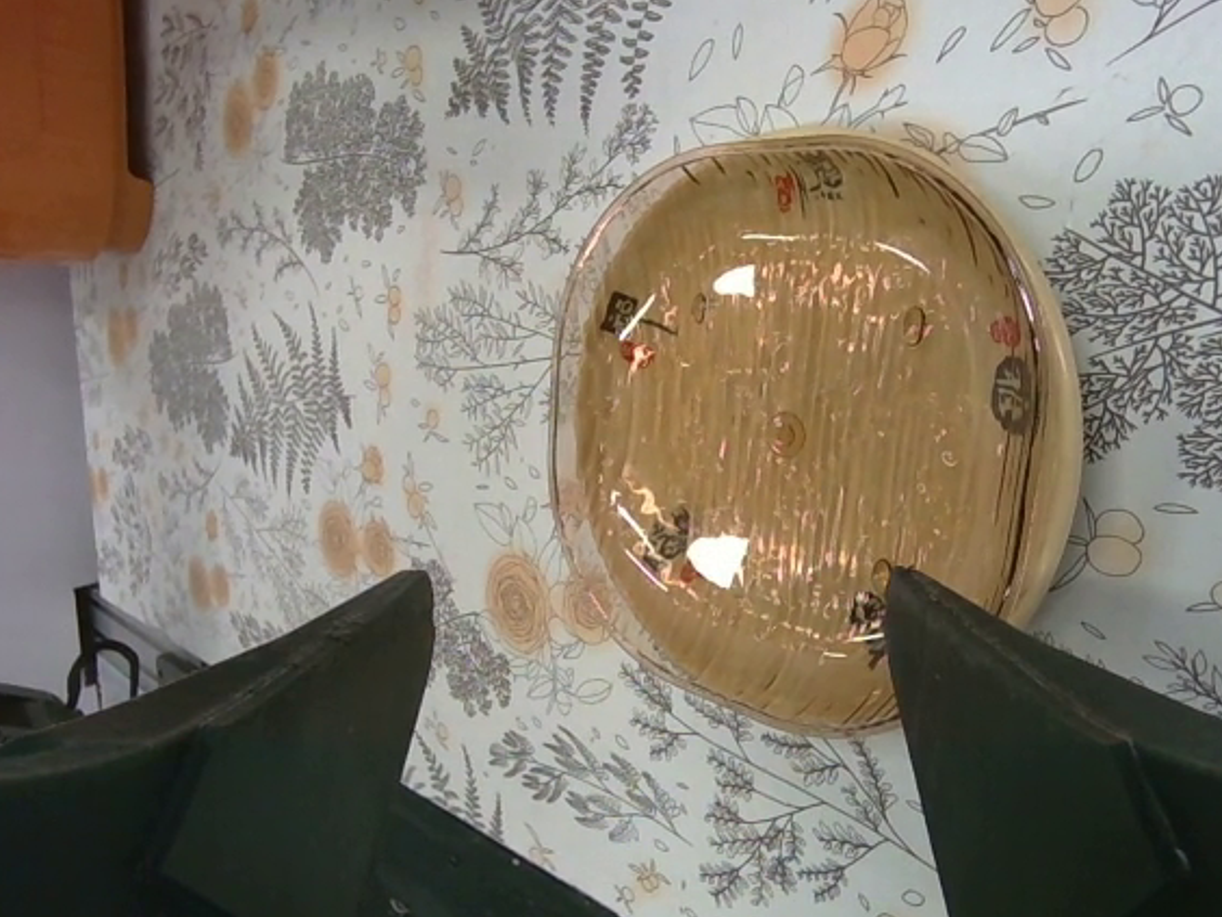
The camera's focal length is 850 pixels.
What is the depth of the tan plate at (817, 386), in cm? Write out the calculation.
True size ≈ 14.5 cm
Edges: (816, 133), (816, 731)
Apparent size = 731 − 133 = 598 px
Distance from the camera = focal length × true size / apparent size = 850 × 14.5 / 598 = 20.6 cm
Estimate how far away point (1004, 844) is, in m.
0.096
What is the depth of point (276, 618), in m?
0.494
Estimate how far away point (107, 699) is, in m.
0.782
